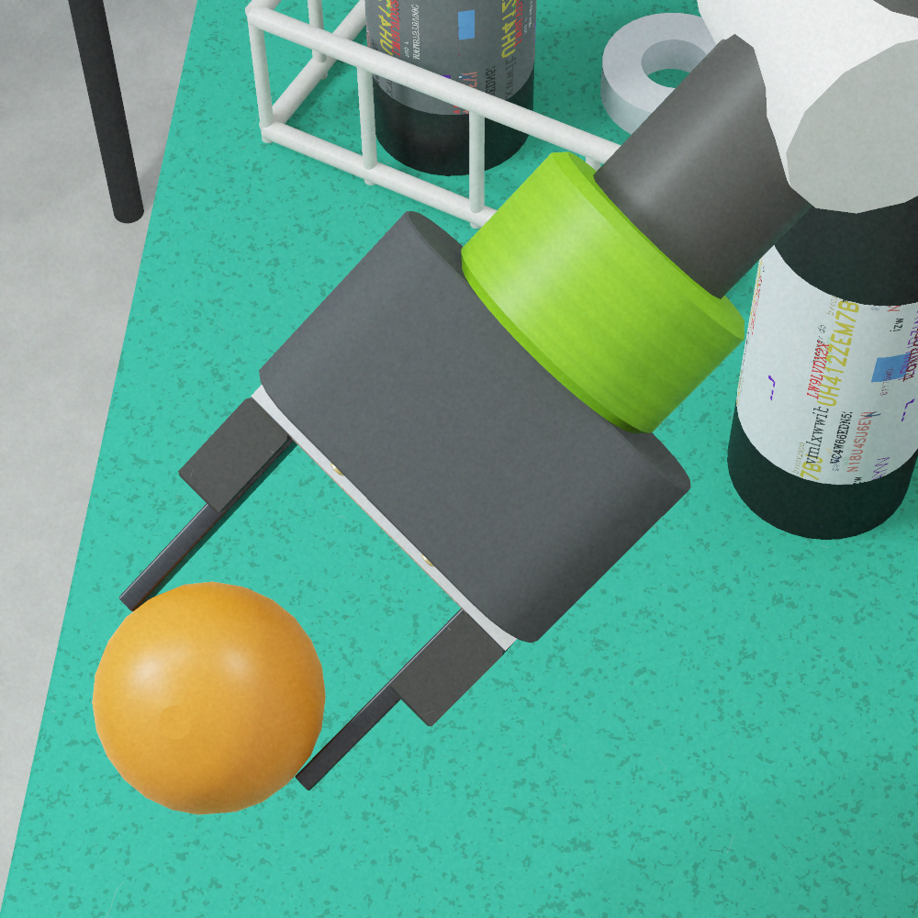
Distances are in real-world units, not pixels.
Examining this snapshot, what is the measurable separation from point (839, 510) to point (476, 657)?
12.37 inches

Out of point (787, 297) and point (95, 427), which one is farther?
point (95, 427)

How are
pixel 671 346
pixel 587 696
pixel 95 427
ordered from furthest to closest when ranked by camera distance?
pixel 95 427, pixel 587 696, pixel 671 346

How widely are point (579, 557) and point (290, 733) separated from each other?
92 millimetres

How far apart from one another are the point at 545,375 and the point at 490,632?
0.238ft

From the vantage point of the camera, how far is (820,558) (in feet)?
2.774

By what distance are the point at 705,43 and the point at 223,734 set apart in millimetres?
543

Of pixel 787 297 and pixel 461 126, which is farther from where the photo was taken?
pixel 461 126

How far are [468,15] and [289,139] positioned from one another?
123 millimetres

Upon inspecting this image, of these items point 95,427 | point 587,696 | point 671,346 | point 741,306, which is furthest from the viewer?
point 95,427

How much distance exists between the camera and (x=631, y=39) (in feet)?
3.247

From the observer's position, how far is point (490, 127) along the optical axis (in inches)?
37.25

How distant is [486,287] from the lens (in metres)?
0.528

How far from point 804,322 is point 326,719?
0.236 meters

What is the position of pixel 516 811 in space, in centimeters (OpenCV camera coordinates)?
(2.1, 13.2, 78.3)

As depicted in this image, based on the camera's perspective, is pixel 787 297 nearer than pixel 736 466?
Yes

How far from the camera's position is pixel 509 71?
925 millimetres

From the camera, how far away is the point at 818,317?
29.24 inches

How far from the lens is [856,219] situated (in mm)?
698

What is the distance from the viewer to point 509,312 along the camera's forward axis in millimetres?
523

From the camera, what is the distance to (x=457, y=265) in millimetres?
545

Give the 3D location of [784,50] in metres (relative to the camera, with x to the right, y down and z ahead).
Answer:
(0.079, -0.099, 0.507)

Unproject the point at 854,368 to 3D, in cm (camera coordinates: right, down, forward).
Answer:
(14.3, -3.3, 75.8)
